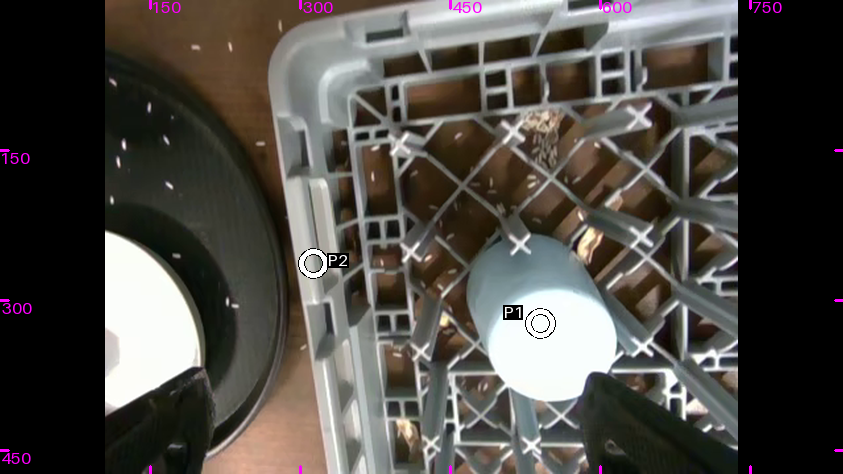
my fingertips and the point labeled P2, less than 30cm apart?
yes
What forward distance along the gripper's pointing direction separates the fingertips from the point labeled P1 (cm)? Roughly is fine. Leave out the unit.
9
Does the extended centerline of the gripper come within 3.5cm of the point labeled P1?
no
